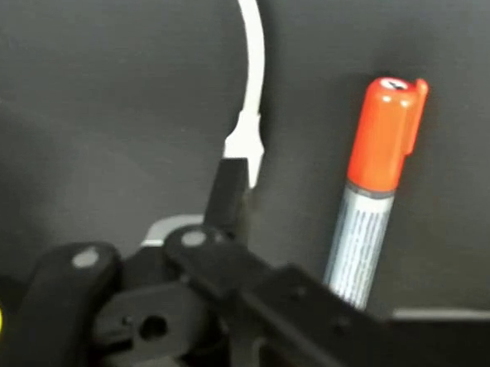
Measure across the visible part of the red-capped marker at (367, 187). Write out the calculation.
Actual size ~ 1.7 cm
Edge pixels: (347, 182), (394, 194)
Size in the image = sqrt((394 - 347)**2 + (194 - 182)**2) = 49 px
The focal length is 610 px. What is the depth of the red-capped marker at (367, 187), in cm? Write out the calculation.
Distance = focal length * actual size / size in the image = 610 * 1.7 / 49 = 21.2 cm
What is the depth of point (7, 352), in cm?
8.5
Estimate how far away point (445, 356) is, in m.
0.09
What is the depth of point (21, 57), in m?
0.21
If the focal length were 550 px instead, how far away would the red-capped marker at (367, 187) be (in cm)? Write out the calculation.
Distance = focal length * actual size / size in the image = 550 * 1.7 / 49 = 19.1 cm
